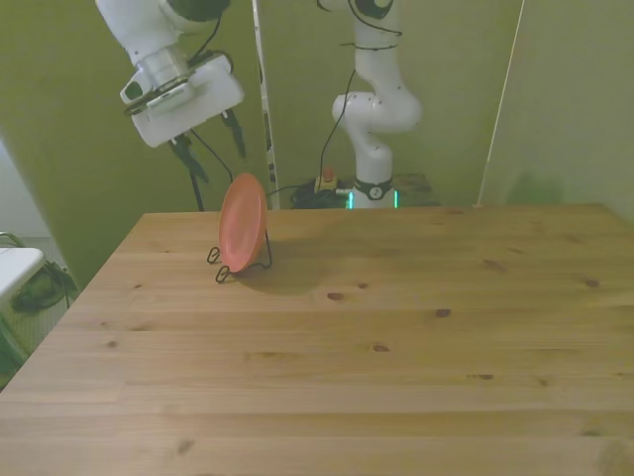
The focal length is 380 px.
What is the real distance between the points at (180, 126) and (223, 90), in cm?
10.2
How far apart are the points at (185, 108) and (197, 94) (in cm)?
3.3
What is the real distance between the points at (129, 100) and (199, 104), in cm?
11.5
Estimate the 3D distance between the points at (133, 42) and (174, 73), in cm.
7.3
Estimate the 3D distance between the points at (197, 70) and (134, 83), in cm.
10.6
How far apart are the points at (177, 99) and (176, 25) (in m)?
0.12
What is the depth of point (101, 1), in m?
0.57
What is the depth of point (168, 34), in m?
0.62
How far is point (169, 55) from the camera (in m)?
0.61
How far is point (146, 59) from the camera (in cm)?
60.7
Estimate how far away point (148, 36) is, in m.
0.60
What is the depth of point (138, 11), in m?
0.58
